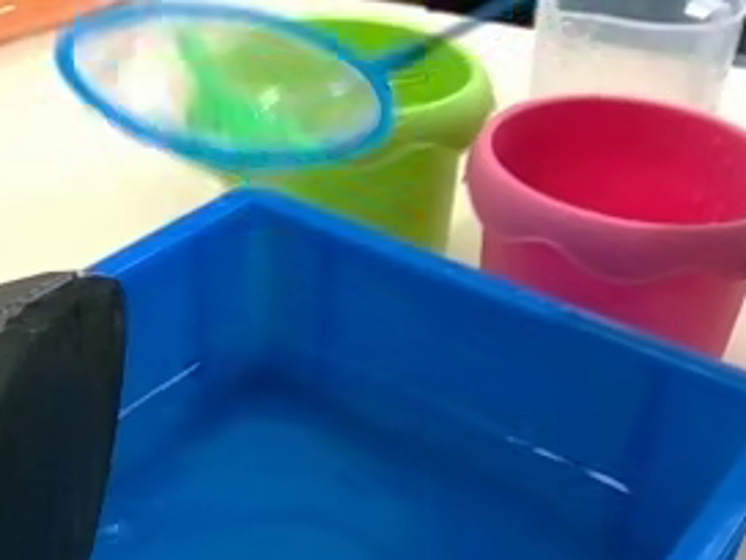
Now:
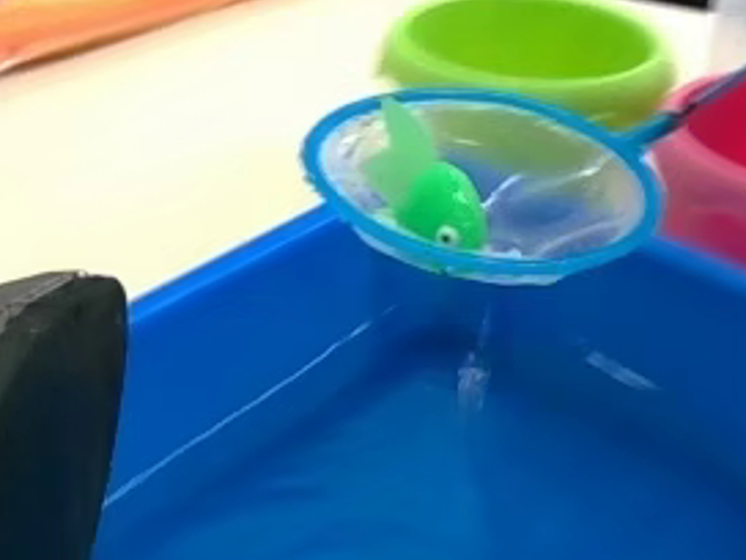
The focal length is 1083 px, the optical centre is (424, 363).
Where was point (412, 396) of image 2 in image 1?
[233, 439]
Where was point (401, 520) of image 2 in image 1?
out of view
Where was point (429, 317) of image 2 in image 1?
[249, 356]
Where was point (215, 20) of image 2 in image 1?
[34, 45]
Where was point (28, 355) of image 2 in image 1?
on the gripper
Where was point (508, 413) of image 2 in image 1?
[333, 452]
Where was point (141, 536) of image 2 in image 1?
out of view
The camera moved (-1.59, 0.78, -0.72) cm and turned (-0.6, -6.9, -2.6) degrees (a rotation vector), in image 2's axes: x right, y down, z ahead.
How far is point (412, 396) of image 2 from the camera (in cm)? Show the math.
Match in image 1: (233, 439)
Lens distortion: small
Without the rotation = (233, 439) rotated by (0.6, 6.9, 2.6) degrees = (362, 421)
Parallax in x = 362 − 412 = -50 px
Pixels from centre = 362 − 424 = -62 px
Depth = (focal length × move right − pixels from centre × move ahead) ÷ parallax = (1083 × (-1.59) − (-62) × (-0.72)) ÷ (-50) = (-1721.97 − 44.64) ÷ (-50) = -1766.61 ÷ (-50) = 35.3 cm
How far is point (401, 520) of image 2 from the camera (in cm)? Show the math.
Match in image 1: out of view, so can't triangulate
Depth by eye ≈ 31.2 cm
